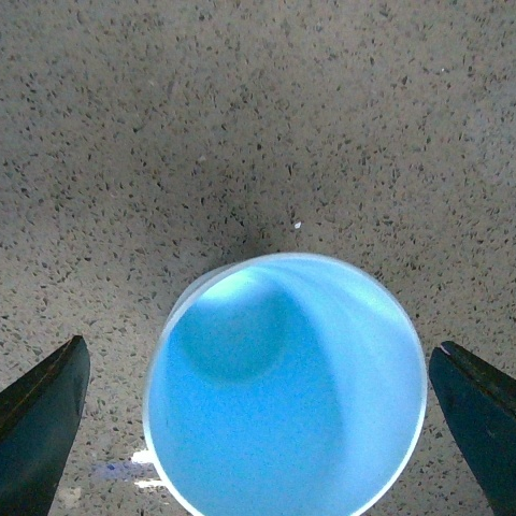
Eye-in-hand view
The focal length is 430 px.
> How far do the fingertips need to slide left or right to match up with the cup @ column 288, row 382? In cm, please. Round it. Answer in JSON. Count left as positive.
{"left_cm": -2}
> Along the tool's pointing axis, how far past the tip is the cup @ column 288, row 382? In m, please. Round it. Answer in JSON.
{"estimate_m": 0.05}
